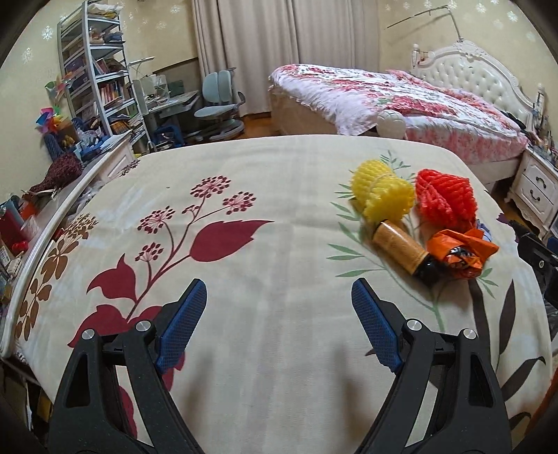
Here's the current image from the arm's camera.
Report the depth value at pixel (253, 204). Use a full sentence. From where the picture was taken, pixel (253, 204) is about 242mm away.
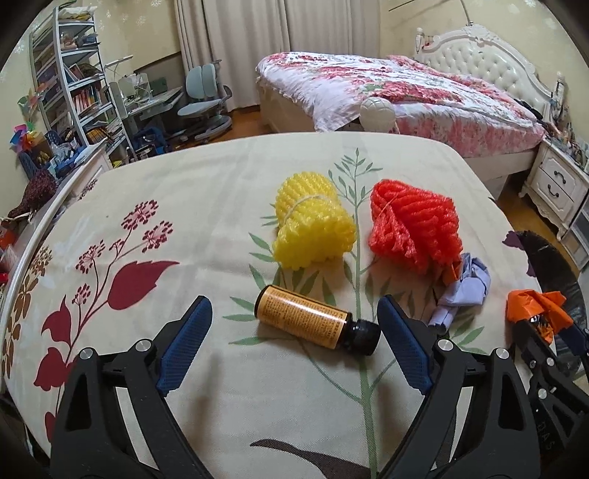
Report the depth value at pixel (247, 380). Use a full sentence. From where the picture was taken, pixel (247, 380) is about 112mm away.
